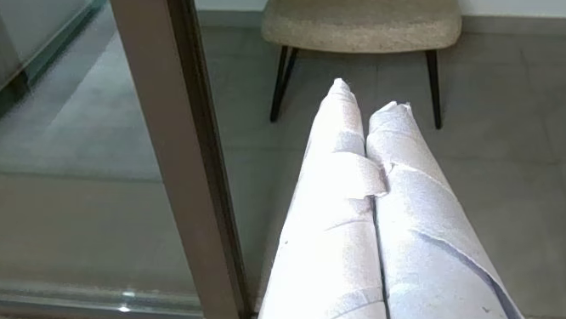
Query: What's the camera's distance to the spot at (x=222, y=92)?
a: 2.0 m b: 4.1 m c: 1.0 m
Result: a
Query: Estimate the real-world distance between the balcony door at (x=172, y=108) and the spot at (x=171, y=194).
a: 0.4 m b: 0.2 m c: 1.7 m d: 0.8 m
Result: b
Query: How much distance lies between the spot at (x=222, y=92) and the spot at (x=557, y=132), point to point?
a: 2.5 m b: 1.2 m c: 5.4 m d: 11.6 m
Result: b
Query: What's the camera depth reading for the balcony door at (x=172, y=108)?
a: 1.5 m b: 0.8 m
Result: b
